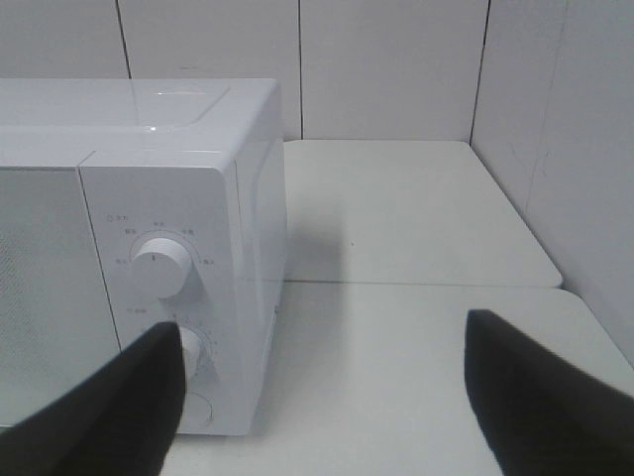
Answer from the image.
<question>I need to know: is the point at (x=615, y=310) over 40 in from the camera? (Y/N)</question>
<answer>N</answer>
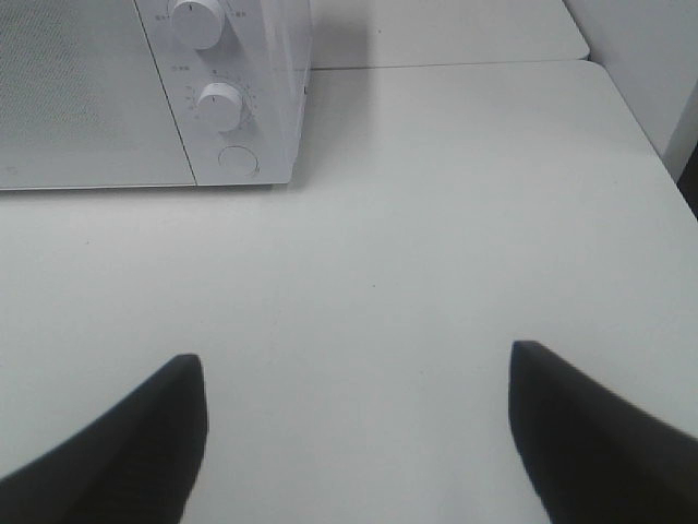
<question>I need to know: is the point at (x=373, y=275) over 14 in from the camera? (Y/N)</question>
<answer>Y</answer>
